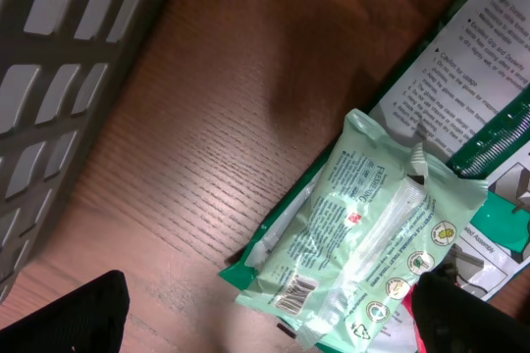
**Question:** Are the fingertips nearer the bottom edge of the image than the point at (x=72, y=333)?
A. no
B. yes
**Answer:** A

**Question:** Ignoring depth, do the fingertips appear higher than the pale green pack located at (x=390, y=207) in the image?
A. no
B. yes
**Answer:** A

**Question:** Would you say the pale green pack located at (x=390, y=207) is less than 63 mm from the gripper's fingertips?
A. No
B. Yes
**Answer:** A

